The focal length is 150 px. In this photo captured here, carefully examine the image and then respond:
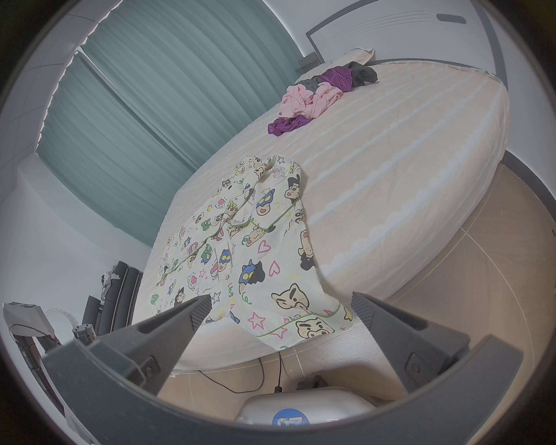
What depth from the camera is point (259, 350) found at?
23.1 cm

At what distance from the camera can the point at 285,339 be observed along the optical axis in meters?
0.179

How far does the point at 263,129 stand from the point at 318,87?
37.1 cm

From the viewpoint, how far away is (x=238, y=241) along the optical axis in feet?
0.938

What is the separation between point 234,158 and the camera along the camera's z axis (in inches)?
27.60

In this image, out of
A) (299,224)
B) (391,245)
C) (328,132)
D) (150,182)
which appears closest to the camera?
(391,245)

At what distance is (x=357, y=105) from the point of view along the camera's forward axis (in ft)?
1.202

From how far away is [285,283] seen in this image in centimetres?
18.5

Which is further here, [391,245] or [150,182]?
[150,182]

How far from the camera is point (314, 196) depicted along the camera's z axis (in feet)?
0.846

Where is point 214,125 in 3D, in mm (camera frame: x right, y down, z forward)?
(-682, -1046, 1355)

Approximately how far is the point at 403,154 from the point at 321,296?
259 millimetres

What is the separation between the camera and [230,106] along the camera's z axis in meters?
1.283

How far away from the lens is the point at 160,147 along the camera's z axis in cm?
129.1

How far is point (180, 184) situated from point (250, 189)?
1.768 meters

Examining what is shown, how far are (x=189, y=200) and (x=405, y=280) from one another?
0.979 m

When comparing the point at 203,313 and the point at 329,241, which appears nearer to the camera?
the point at 203,313

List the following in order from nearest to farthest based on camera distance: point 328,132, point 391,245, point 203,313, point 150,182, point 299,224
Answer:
point 203,313 < point 391,245 < point 299,224 < point 328,132 < point 150,182

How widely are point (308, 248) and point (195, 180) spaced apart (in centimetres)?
114.4

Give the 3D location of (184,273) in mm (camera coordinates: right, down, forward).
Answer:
(-257, 138, 361)

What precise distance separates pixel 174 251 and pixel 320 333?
552 mm

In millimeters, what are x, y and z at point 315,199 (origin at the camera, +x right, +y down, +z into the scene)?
(64, -40, 251)

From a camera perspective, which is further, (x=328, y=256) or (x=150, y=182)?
(x=150, y=182)
